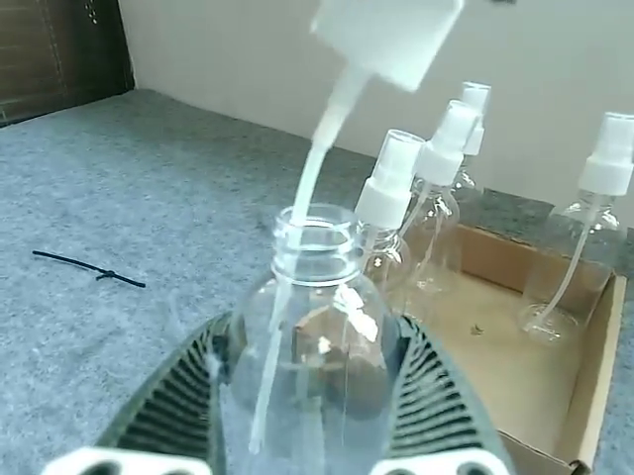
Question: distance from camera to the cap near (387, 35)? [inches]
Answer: Approx. 3.8 inches.

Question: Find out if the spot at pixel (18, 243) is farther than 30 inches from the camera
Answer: Nope.

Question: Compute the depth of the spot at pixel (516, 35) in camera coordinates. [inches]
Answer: Approx. 15.6 inches.

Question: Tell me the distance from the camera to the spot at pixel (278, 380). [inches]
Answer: Approx. 4.4 inches.

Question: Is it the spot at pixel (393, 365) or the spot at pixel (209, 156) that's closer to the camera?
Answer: The spot at pixel (393, 365).

